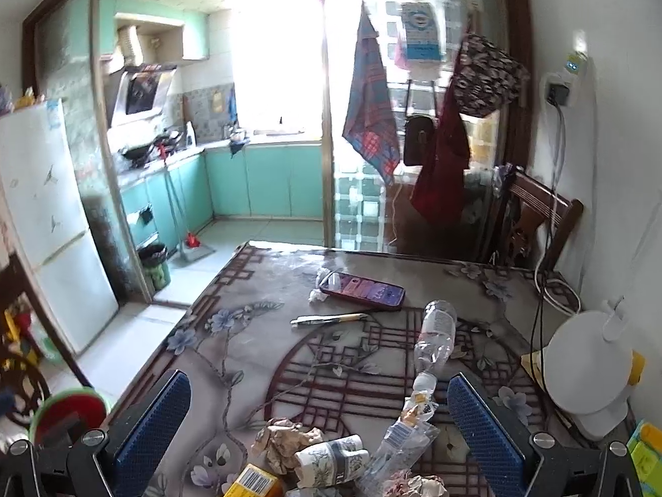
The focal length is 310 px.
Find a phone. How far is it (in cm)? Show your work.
Location: (368, 291)
Endpoints: (322, 280), (402, 300)
Apparent size = sqrt((402 - 322)**2 + (300 - 280)**2) = 82 px
Physical size ~ 17.1 cm
Depth = focal length * physical size / apparent size = 310 * 17.1 / 82 = 64.6 cm
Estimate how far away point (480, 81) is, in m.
0.698
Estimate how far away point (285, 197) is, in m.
2.797
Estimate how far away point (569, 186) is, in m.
0.606
